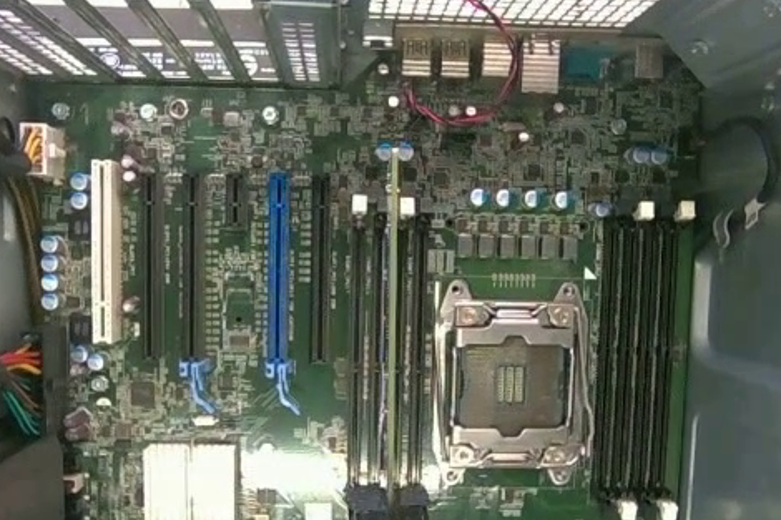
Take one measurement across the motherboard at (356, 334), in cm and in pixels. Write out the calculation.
True size ~ 30.5 cm
Opposite edges: (71, 346), (685, 322)
Apparent size = sqrt((685 - 71)**2 + (346 - 322)**2) = 614 px
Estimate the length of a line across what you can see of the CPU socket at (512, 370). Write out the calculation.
True size ~ 8.4 cm
Opposite edges: (511, 466), (514, 300)
Apparent size = sqrt((514 - 511)**2 + (466 - 300)**2) = 166 px
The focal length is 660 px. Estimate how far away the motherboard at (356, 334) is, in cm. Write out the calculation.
Depth = focal length * true size / apparent size = 660 * 30.5 / 614 = 32.8 cm
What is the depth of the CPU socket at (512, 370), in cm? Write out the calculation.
Depth = focal length * true size / apparent size = 660 * 8.4 / 166 = 33.4 cm
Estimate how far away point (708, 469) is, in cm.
31.6
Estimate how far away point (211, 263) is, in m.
0.321
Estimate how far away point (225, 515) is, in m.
0.322
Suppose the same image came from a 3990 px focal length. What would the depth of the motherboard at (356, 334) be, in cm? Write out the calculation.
Depth = focal length * true size / apparent size = 3990 * 30.5 / 614 = 198.2 cm
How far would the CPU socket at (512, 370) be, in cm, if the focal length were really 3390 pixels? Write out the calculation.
Depth = focal length * true size / apparent size = 3390 * 8.4 / 166 = 171.5 cm
